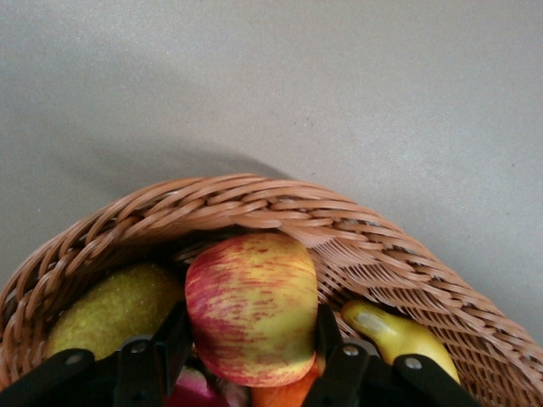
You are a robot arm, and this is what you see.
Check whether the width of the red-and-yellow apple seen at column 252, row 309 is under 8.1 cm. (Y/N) Y
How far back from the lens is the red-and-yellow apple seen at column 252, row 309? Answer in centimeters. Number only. 12
